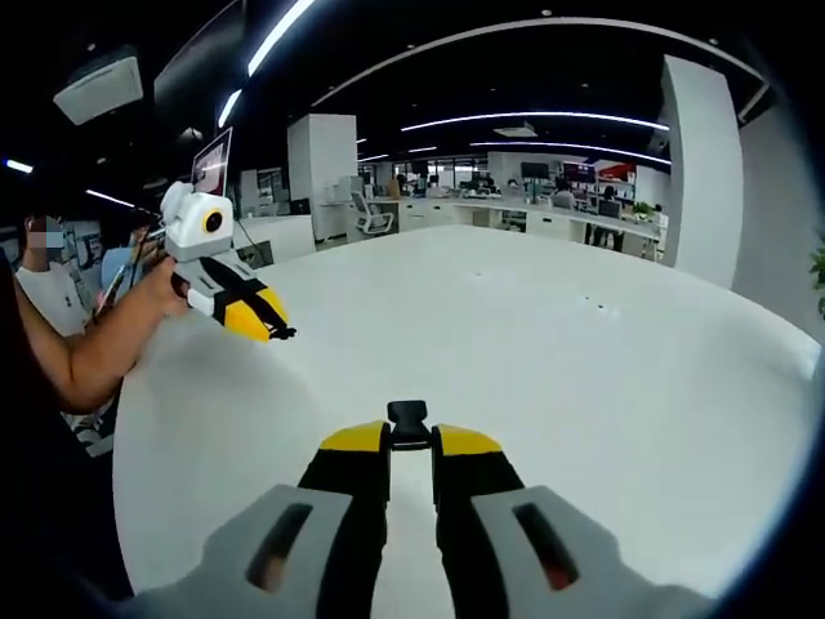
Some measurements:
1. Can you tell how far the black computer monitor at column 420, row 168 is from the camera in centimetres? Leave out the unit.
476.2
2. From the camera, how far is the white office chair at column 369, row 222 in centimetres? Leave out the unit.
329.1
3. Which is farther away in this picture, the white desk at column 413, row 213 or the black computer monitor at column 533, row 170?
black computer monitor
